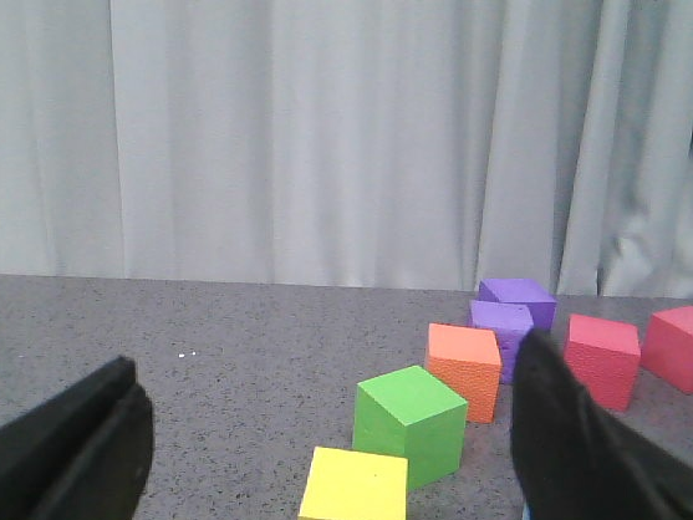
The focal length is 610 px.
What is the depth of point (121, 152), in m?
0.71
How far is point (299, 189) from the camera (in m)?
0.74
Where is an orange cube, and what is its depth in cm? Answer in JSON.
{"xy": [462, 357], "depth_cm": 51.6}
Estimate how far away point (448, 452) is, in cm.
45.9
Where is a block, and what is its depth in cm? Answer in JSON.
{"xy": [691, 347], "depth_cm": 58.8}
